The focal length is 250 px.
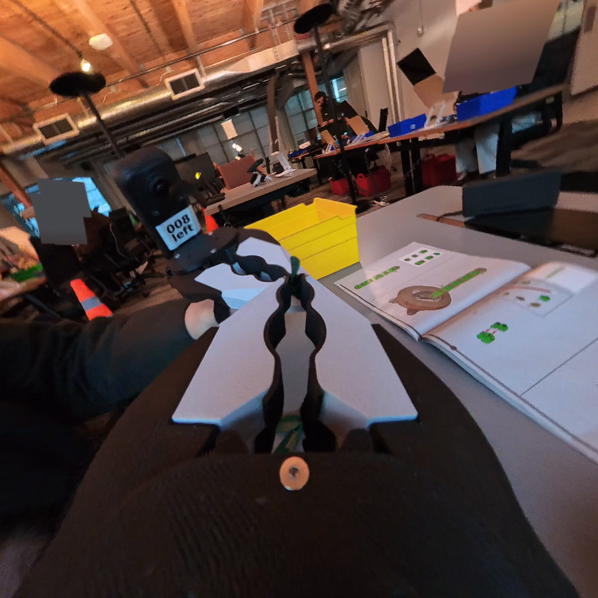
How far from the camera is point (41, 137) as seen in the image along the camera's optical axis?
4.84 meters

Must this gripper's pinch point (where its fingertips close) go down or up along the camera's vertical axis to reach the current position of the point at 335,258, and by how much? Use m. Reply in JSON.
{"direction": "up", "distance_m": 0.060}

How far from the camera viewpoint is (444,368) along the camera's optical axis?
232 millimetres

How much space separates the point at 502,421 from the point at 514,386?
0.103 feet

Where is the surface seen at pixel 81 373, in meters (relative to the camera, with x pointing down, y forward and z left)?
(0.092, 0.310, 0.269)

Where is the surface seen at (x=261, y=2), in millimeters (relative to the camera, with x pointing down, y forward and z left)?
(-4818, 4074, 615)

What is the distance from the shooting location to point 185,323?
284 mm

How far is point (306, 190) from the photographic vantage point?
1.78 m

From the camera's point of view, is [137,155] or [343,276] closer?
[137,155]

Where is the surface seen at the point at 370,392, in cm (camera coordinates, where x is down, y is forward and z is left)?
(2.6, 7.1, -2.0)

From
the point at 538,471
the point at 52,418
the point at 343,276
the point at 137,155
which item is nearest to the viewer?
the point at 538,471

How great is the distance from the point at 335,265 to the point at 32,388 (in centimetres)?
44.3

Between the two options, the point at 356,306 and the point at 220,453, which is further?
the point at 356,306

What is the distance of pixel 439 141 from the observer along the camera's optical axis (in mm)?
1984

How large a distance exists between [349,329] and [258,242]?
0.15 meters

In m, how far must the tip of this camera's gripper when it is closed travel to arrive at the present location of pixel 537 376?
0.21

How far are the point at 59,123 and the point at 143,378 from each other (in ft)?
23.77

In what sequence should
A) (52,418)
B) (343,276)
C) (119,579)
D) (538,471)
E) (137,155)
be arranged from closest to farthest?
(119,579) < (538,471) < (137,155) < (52,418) < (343,276)

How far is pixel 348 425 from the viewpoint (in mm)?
67

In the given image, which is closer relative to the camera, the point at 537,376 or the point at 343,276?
the point at 537,376

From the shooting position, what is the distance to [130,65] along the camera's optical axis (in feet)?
14.99

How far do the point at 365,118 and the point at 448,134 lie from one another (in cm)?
205.0

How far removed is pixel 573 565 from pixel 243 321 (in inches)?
7.86

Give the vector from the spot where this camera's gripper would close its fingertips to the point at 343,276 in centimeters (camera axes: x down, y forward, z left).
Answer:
(-2.8, 29.4, -8.1)

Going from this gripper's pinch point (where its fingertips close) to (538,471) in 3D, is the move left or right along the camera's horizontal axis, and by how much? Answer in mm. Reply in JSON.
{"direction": "right", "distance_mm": 149}

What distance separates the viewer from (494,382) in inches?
7.89

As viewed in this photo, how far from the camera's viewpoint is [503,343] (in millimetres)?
222
